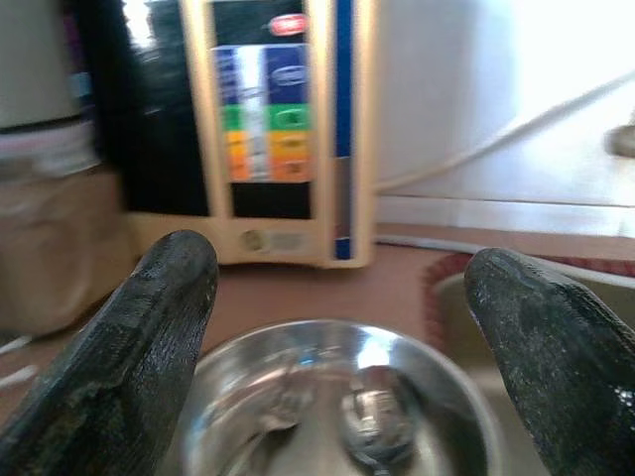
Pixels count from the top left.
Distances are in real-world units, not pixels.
The vector from the point at (x=308, y=220) to the point at (x=526, y=67) has a length of 0.285m.
Taking depth into account, the point at (x=115, y=378) and the point at (x=95, y=99) are 0.324m apart.
Between the point at (x=115, y=378) and the point at (x=308, y=220), the one that lies farther from the camera is the point at (x=308, y=220).
The point at (x=321, y=254) appears at a camera distance of 0.340m.
